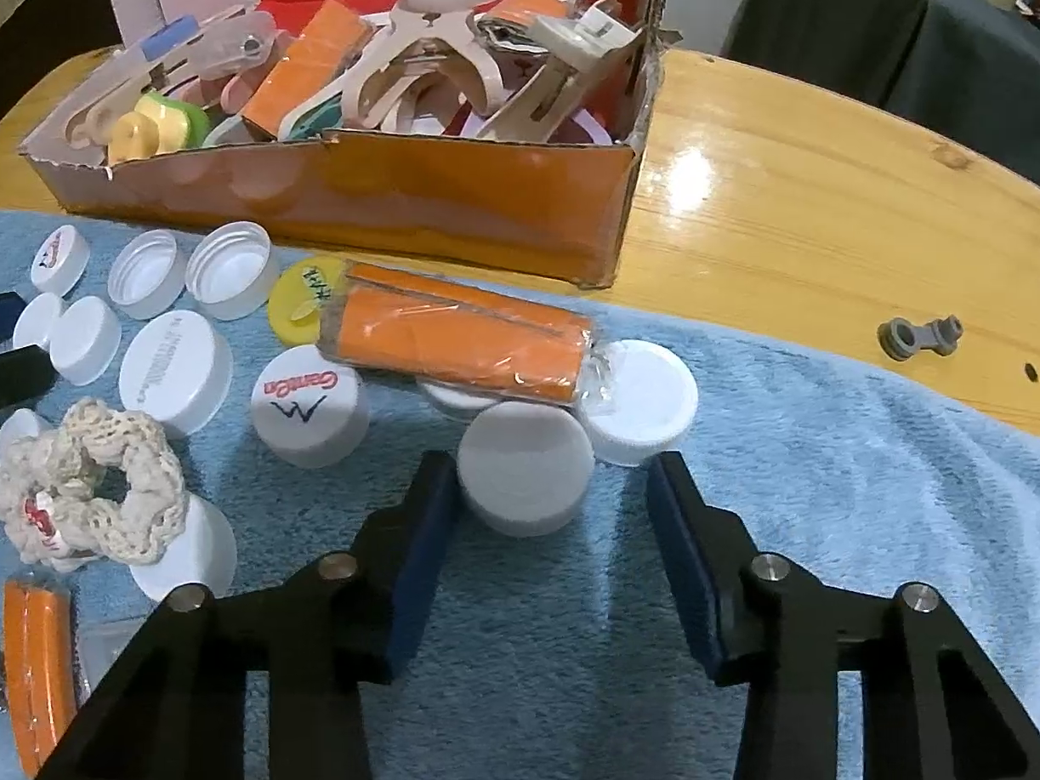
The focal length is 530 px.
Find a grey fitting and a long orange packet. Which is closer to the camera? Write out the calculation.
Grey fitting: at (919, 334), depth: about 15.3 cm
Long orange packet: at (461, 343), depth: about 11.7 cm
Depths: 11.7 < 15.3
Closer: long orange packet
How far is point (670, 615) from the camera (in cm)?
10.6
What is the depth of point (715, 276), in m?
0.168
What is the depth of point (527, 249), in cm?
14.8
